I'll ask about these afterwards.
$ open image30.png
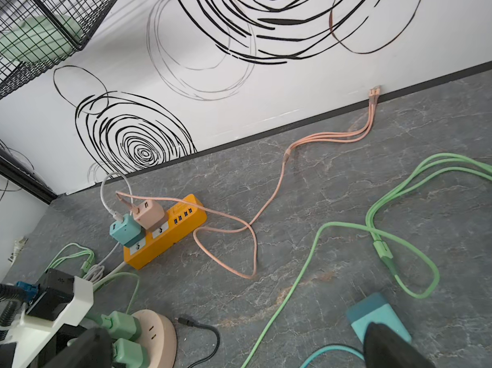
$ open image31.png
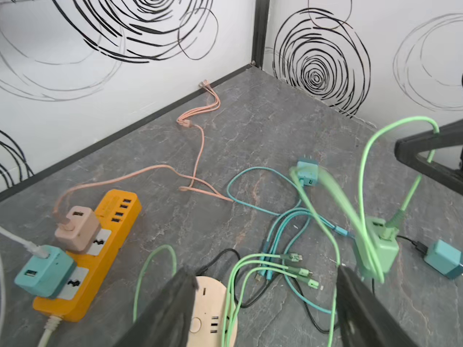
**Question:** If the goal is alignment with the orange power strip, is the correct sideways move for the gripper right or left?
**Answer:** left

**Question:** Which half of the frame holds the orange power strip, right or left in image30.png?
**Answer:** left

